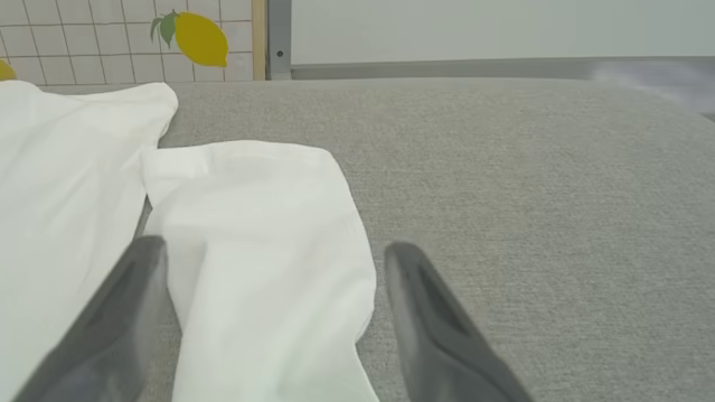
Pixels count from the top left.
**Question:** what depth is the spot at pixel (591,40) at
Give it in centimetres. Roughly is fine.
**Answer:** 114 centimetres

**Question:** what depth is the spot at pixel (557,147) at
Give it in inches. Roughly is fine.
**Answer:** 13 inches

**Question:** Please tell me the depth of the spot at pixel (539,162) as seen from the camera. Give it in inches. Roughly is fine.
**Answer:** 13 inches

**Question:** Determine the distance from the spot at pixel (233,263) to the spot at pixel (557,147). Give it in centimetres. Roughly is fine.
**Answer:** 21 centimetres

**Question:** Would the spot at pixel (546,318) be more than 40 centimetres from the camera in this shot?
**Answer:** no

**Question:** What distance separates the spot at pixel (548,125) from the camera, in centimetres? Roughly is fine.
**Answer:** 36 centimetres

